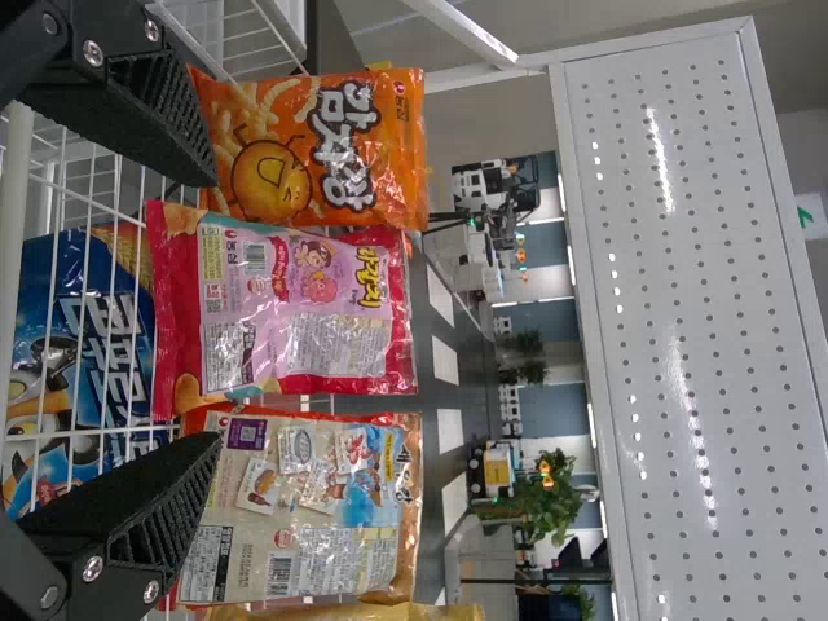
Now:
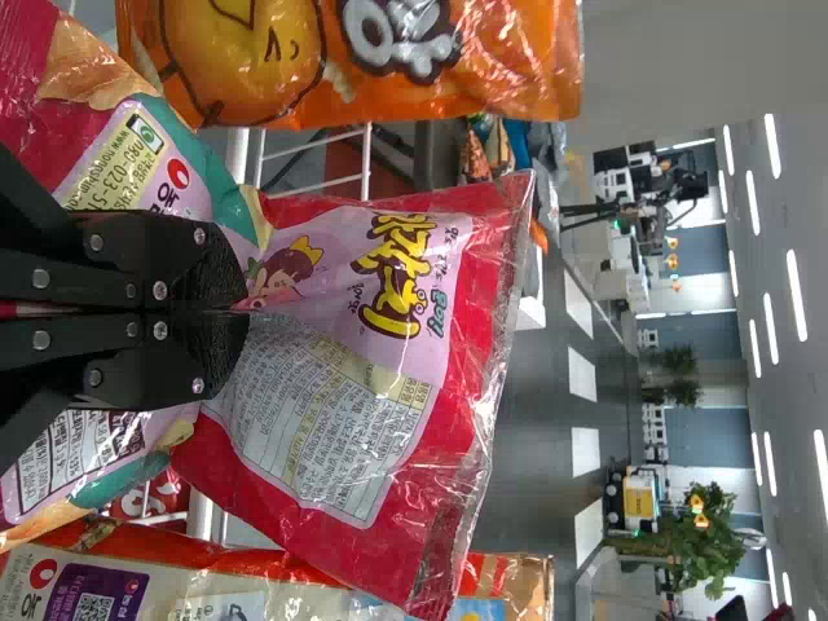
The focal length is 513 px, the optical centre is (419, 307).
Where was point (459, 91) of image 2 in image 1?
[374, 216]
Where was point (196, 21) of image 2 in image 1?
[251, 181]
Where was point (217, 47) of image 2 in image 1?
[262, 193]
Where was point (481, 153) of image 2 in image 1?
hidden
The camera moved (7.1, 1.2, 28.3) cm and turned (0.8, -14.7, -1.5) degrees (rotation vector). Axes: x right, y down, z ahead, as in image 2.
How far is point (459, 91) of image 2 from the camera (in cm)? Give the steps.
Same point in image 1: (374, 216)
Lens distortion: small
With the camera's turn undone = (374, 216) rotated by (-0.8, 14.7, 1.5) degrees = (509, 223)
Disparity in y = 223 - 91 = 132 px
Pixels from centre = 223 - 307 = -84 px
Depth = (focal length * move down - pixels from centre * move ahead) / disparity = (513 * 1.2 - (-84) * 28.3) / 132 = (615.6 - (-2377.2)) / 132 = 2992.8 / 132 = 22.7 cm
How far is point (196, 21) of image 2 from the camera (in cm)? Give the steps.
Same point in image 1: (251, 181)
Lens distortion: small
With the camera's turn undone = (251, 181) rotated by (-0.8, 14.7, 1.5) degrees = (392, 192)
Disparity in x = 392 - 196 = 196 px
Pixels from centre = 392 - 419 = -27 px
Depth = (focal length * move right - pixels from centre * move ahead) / disparity = (513 * 7.1 - (-27) * 28.3) / 196 = (3642.3 - (-764.1)) / 196 = 4406.4 / 196 = 22.5 cm
